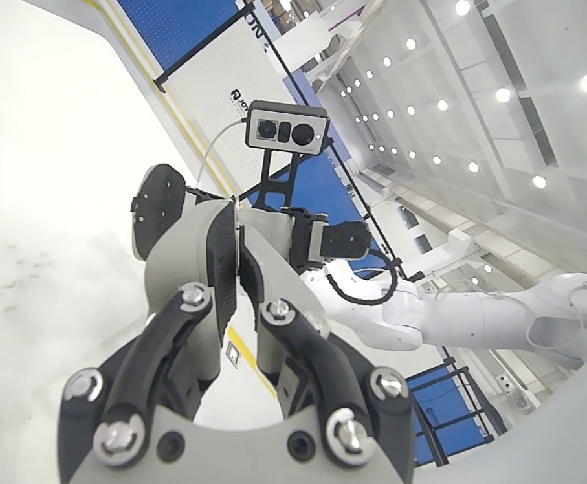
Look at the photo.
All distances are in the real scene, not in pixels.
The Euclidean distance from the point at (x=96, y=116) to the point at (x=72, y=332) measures 33.0 cm.
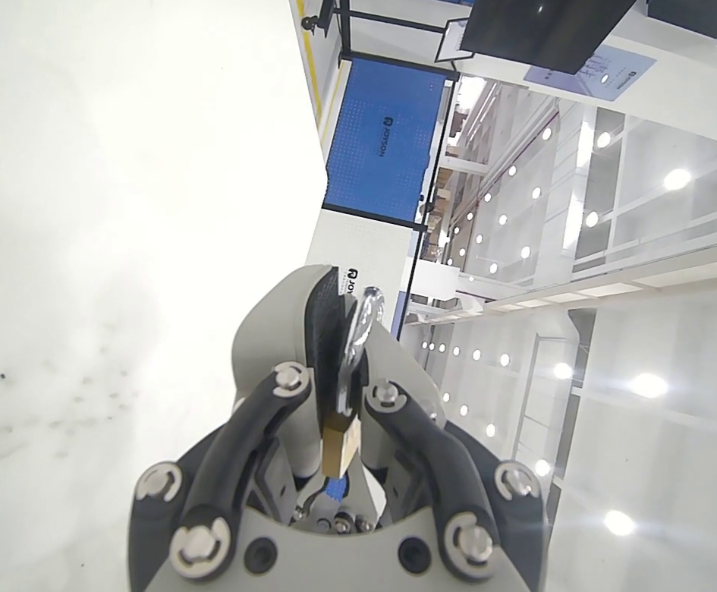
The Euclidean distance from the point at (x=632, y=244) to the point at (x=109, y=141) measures 513.5 cm.
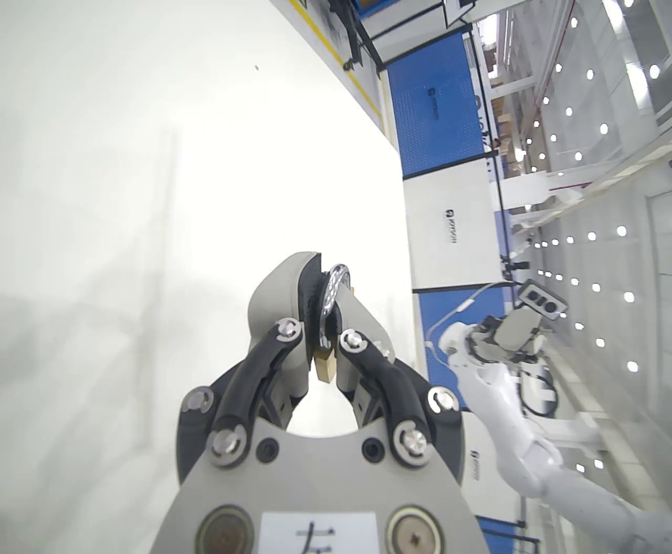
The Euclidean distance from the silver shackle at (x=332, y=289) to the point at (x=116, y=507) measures 16.3 cm.
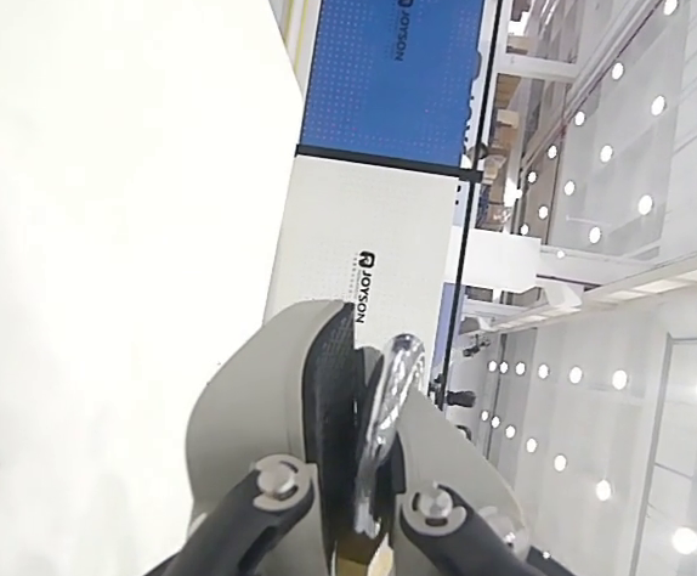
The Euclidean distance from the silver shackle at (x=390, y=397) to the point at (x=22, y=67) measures 19.3 cm.
